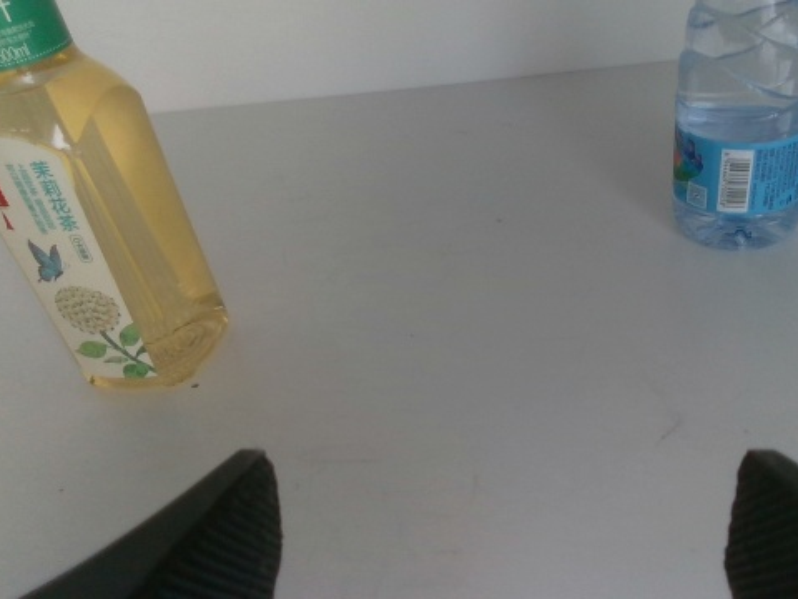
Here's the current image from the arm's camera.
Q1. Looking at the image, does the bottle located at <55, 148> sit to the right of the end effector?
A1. no

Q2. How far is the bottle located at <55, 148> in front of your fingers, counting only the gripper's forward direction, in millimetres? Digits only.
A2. 175

